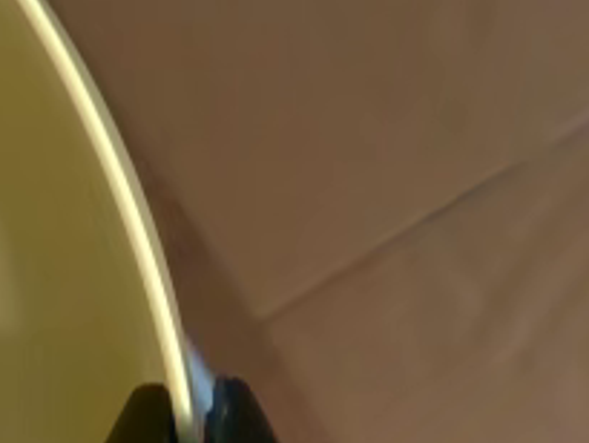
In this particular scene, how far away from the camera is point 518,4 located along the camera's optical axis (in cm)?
54.0

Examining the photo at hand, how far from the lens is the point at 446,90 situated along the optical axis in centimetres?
57.5

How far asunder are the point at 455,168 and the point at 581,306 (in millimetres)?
107

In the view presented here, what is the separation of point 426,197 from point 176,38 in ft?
0.681

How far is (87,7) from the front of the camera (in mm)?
683

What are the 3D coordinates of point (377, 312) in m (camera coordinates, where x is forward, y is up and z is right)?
(0.642, -0.058, 0.053)

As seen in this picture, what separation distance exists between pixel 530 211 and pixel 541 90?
7.3 cm

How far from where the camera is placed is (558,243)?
572 mm

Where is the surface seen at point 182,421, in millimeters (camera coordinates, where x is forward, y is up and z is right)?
(88, -18, -11)

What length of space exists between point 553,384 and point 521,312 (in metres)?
0.047

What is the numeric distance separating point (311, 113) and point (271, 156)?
45 millimetres

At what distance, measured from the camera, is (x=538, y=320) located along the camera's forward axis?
0.591 m

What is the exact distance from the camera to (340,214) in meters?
0.634

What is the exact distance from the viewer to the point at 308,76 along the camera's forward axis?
0.616m

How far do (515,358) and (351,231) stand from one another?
12.6 centimetres

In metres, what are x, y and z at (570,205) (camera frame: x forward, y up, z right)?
(0.563, 0.011, 0.156)

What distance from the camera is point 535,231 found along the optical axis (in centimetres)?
57.6

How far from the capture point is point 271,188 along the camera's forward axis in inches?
25.71
